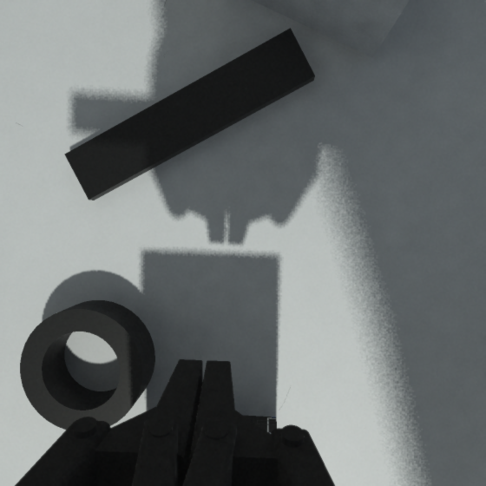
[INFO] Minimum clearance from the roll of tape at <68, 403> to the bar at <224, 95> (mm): 44 mm
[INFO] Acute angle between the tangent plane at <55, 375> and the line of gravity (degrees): 0°
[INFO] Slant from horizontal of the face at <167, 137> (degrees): 0°
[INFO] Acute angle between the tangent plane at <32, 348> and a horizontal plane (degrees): 0°
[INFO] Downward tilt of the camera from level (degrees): 86°
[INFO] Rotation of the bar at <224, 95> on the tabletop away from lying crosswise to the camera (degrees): 28°
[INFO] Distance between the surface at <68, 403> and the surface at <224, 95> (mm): 141 mm
